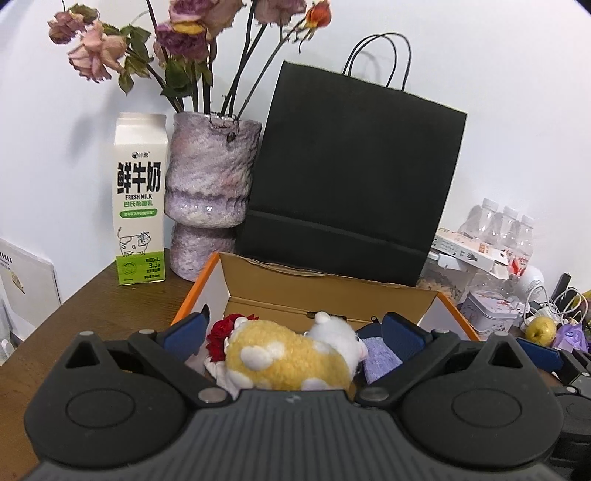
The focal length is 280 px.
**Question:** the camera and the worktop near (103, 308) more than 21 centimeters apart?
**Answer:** yes

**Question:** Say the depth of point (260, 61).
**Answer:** ~37.3 centimeters

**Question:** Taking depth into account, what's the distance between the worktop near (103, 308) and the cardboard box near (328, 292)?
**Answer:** ~30.0 centimeters

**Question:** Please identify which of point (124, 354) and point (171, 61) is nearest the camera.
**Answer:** point (124, 354)

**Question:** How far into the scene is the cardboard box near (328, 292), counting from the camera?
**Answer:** ~36.5 centimeters

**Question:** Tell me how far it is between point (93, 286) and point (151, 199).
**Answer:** ~15.4 centimeters

